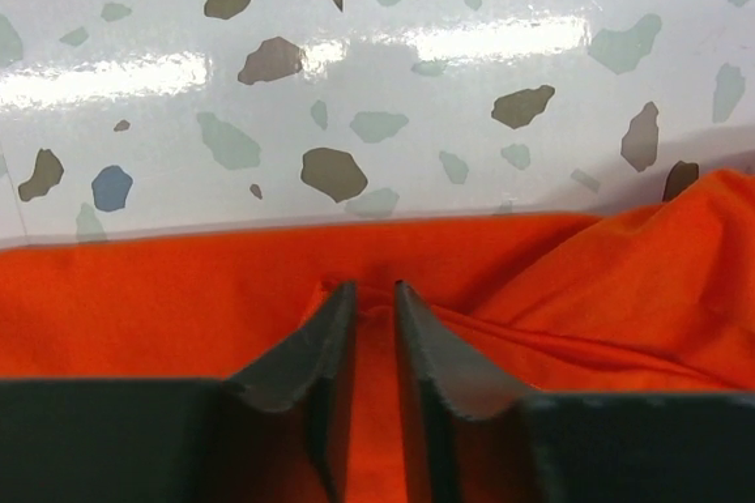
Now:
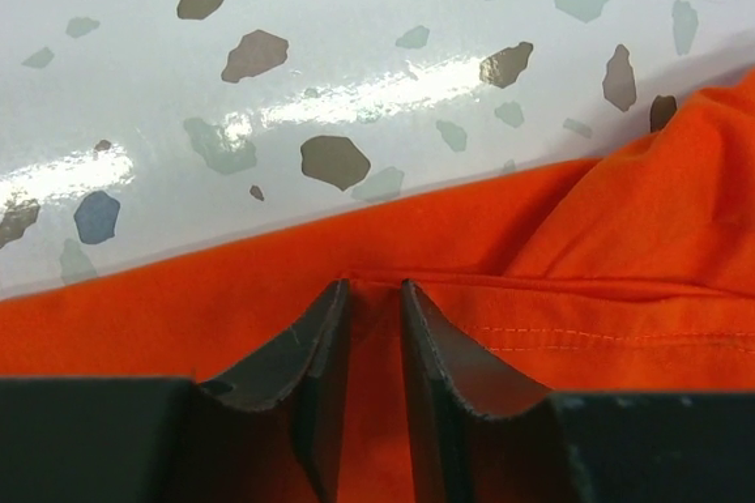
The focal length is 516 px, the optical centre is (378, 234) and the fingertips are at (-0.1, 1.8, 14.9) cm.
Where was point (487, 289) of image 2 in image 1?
[451, 324]
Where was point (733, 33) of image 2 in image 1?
out of view
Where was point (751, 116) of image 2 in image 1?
out of view
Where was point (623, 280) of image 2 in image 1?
[591, 342]
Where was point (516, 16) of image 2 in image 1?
[543, 57]
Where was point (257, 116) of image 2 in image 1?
[266, 120]
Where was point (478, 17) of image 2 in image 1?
[502, 53]
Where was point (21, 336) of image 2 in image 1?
[36, 283]
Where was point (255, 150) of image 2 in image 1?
[259, 151]
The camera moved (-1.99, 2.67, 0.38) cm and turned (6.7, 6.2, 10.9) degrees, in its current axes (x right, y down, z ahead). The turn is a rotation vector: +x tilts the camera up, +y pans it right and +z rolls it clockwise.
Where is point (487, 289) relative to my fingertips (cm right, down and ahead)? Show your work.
Same point in image 1: (451, 324)
Lens distortion: small
With the camera's turn undone = (451, 324) rotated by (-6.7, -6.2, -10.9) degrees = (418, 376)
Parallax in y = 376 − 289 = 87 px
Pixels from centre = 376 − 234 = 142 px
Depth = (focal length × move down − pixels from centre × move ahead) / parallax = (516 × 2.67 − 142 × 0.38) / 87 = (1377.72 − 53.96) / 87 = 1323.76 / 87 = 15.2 cm
Right of the camera = (x − centre x) × depth / focal length = (487 − 378) × 15.2 / 516 = 3.2 cm
Down from the camera = (y − centre y) × depth / focal length = (289 − 234) × 15.2 / 516 = 1.6 cm
Offset = (right, down, depth) − fingertips = (3.2, 1.6, 15.2) − (-0.1, 1.8, 14.9) = (3.3, -0.2, 0.3) cm
If I closed now, would that point be between the fingertips? maybe
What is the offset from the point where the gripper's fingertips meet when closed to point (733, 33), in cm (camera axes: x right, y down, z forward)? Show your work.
Same point in image 1: out of view, so can't triangulate
Depth by eye ≈ 17.2 cm
Right of the camera ≈ 12.0 cm
Down from the camera ≈ -6.8 cm
Offset = (right, down, depth) − fingertips = (12.0, -6.8, 17.2) − (-0.1, 1.8, 14.9) = (12.1, -8.6, 2.3) cm
If I closed now, would that point be between the fingertips? no
